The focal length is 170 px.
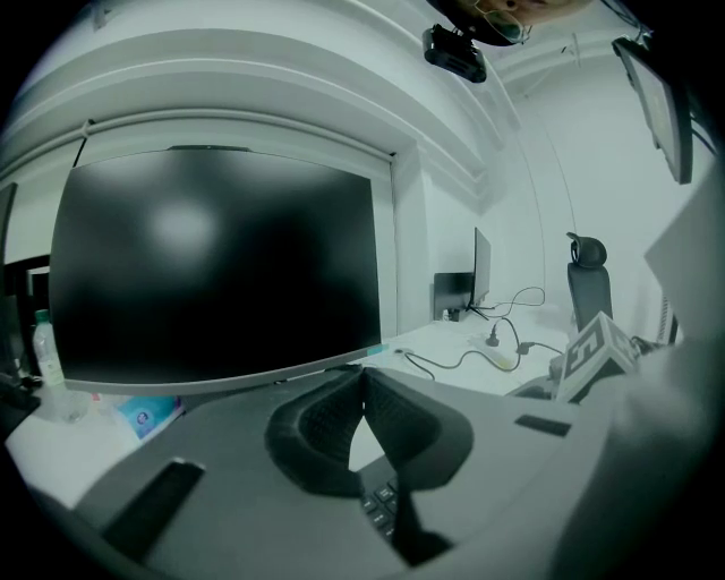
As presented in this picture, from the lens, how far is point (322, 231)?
233 mm

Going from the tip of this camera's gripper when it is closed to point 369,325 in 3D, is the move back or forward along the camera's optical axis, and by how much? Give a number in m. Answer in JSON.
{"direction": "forward", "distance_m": 0.168}

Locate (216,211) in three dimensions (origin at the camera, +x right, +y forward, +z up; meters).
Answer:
(-0.172, 0.157, 0.091)

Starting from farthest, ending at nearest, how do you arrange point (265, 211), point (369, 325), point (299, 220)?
1. point (369, 325)
2. point (299, 220)
3. point (265, 211)

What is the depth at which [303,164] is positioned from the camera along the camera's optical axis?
8.44 inches

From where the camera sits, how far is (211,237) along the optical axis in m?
0.156

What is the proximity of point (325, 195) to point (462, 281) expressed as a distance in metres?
0.955

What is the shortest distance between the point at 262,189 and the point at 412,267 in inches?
32.23

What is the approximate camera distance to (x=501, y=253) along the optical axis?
4.225ft

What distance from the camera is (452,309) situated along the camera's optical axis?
0.846 m

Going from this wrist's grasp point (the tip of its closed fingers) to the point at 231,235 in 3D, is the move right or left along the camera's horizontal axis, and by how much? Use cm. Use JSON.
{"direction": "left", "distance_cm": 16.2}

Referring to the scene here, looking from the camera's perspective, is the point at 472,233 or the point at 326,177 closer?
the point at 326,177

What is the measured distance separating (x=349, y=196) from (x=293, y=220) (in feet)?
0.336

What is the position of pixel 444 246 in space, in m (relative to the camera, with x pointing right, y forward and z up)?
(0.497, 0.956, 0.248)

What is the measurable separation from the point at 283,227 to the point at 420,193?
0.862m

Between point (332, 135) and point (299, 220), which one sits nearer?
point (299, 220)

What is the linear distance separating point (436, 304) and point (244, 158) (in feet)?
2.724

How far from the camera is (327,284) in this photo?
0.238 m

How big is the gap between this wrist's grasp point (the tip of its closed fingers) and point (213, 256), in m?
0.205

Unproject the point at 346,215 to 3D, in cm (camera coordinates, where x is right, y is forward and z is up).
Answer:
(-2.5, 25.4, 11.2)

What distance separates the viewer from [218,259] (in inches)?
6.35

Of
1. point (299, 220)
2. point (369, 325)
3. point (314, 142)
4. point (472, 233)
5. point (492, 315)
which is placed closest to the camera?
point (299, 220)

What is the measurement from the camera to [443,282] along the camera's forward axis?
0.797 meters

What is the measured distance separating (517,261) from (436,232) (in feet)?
3.314

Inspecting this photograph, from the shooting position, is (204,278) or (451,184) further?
(451,184)

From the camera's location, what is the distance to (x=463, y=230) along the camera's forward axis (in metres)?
1.122

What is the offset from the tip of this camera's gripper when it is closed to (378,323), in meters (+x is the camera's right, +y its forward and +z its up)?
(0.021, 0.177, -0.008)
